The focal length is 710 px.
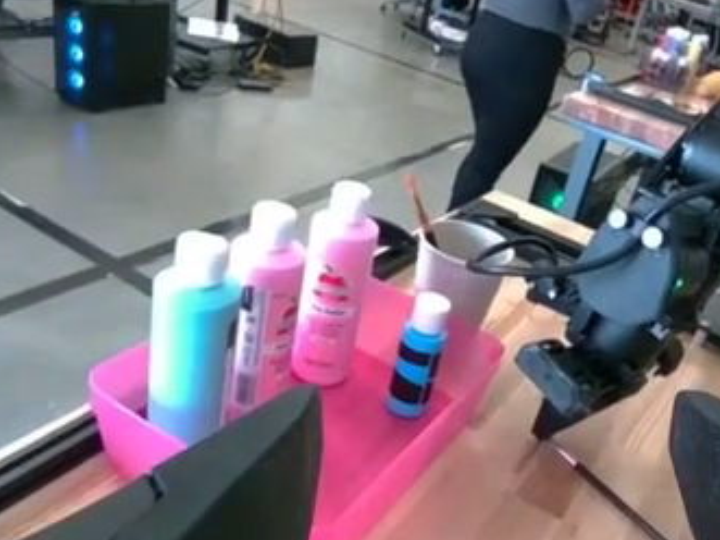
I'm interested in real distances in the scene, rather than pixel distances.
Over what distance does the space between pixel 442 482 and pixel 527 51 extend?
5.223 feet

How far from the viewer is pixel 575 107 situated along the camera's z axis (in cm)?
178.5

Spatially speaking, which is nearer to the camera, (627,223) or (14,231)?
(627,223)

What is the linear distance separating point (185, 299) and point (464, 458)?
24.7 cm

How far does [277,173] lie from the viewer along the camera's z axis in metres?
3.265

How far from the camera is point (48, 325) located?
2.010 m

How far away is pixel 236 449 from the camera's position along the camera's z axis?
8.3cm

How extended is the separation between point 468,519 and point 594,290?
0.583 ft

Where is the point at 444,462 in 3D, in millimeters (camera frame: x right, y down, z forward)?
(64, 143, 514)

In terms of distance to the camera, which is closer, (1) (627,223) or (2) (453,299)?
(1) (627,223)

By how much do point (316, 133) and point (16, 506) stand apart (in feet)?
11.389

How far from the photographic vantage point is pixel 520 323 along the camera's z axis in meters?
0.714

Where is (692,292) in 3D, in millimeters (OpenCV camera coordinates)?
(227, 15, 459)

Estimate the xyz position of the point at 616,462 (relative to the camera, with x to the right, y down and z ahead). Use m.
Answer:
(0.208, 0.156, 0.543)

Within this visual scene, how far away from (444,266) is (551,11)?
147.0cm

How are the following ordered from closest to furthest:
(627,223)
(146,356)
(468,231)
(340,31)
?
(627,223)
(146,356)
(468,231)
(340,31)

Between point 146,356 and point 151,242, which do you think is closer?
point 146,356

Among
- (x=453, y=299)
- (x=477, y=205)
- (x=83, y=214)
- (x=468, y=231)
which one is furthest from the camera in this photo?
(x=83, y=214)

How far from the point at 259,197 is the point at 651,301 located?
265.2cm

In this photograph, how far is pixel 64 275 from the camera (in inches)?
88.09

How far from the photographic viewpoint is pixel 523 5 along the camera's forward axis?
5.961ft

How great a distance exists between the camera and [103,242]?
2.456 m

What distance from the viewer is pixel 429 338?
1.701 ft
